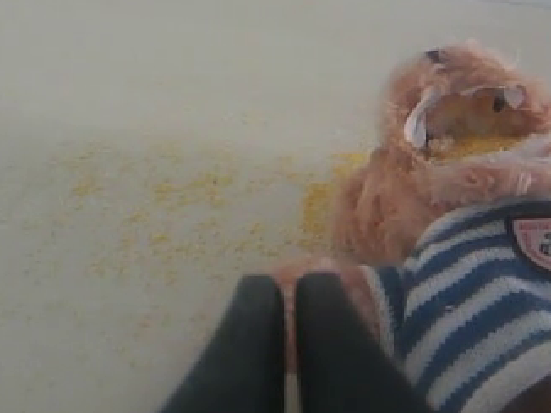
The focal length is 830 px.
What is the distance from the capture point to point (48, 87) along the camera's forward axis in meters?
0.486

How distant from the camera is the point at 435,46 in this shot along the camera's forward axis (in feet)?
1.850

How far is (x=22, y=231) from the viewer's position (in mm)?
389

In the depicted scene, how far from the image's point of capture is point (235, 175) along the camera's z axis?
436mm

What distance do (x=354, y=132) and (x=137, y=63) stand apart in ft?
0.477

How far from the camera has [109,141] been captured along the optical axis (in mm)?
450

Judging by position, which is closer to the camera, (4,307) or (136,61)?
(4,307)

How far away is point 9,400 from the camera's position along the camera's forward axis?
12.61 inches

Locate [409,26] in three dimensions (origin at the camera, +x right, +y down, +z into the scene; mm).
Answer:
(97, -129, 587)

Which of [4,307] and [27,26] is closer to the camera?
[4,307]

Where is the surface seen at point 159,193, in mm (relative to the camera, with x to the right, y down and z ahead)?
(-58, -6, 419)

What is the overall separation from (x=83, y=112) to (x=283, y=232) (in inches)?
5.70

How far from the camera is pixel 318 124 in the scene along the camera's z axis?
0.478 meters

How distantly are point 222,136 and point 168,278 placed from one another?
113mm

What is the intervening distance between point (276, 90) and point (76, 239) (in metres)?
0.170

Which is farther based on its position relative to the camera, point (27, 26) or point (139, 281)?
point (27, 26)

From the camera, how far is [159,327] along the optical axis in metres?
0.353

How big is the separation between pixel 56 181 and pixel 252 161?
0.101 m

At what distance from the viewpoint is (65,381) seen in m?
0.328

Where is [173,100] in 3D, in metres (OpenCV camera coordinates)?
(-0.060, -0.062, 0.486)

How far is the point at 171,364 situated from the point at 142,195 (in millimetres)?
105
